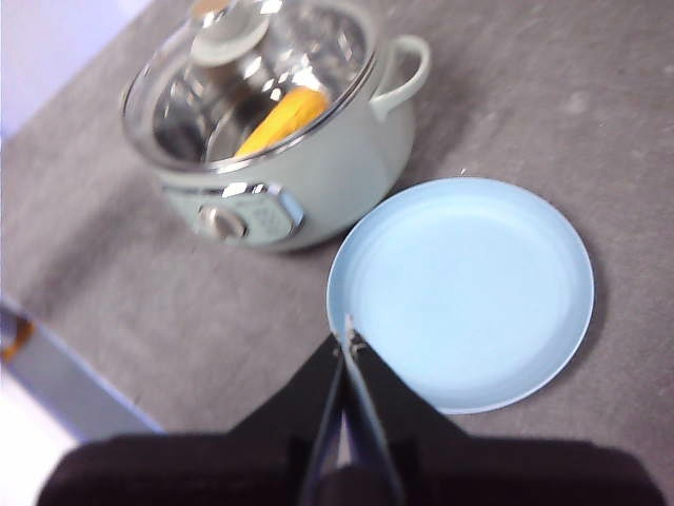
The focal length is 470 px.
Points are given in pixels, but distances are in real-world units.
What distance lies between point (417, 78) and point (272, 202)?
0.143 m

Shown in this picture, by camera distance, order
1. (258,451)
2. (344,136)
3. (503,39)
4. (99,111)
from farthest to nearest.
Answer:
(99,111)
(503,39)
(344,136)
(258,451)

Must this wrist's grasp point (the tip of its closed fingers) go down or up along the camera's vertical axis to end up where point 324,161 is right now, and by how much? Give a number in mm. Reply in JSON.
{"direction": "up", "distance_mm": 94}

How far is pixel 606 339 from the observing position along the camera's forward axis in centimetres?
33.5

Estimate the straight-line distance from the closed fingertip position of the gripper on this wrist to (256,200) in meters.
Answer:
0.250

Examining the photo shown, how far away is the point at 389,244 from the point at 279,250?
0.326 ft

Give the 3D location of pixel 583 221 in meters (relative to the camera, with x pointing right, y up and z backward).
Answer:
(0.192, 0.024, -0.384)

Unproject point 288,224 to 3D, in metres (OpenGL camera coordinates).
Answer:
(-0.047, 0.022, -0.385)

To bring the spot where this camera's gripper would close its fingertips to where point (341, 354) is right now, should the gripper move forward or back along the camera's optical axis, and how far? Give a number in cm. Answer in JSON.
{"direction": "back", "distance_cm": 2.1}

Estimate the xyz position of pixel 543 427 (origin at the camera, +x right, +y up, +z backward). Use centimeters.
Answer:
(13.2, -11.8, -31.9)

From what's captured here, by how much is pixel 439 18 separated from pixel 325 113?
12.50 inches

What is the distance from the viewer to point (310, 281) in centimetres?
43.4

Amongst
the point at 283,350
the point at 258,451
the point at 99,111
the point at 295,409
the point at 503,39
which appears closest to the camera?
the point at 258,451

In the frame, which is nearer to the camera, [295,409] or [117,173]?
[295,409]

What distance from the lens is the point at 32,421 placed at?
460mm

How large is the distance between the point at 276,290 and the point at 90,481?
15.40 inches

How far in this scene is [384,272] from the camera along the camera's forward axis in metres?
0.411

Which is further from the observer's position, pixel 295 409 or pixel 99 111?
pixel 99 111

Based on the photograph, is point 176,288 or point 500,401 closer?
point 500,401

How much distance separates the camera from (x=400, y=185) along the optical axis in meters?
0.462

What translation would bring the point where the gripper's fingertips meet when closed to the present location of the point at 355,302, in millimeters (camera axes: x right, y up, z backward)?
(8, -17, -269)

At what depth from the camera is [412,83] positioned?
0.353 m

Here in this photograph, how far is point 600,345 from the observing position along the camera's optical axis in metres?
0.333

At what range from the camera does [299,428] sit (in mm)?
81

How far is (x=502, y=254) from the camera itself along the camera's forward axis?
0.385 meters

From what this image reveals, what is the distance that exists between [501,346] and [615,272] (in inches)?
4.02

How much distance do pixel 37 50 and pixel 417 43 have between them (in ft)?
2.346
